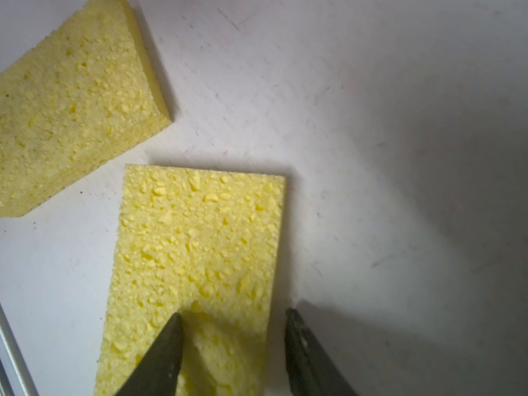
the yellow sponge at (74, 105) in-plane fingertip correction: Left 8.6 cm, then up 7.5 cm.
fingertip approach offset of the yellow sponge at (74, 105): 6.2 cm.
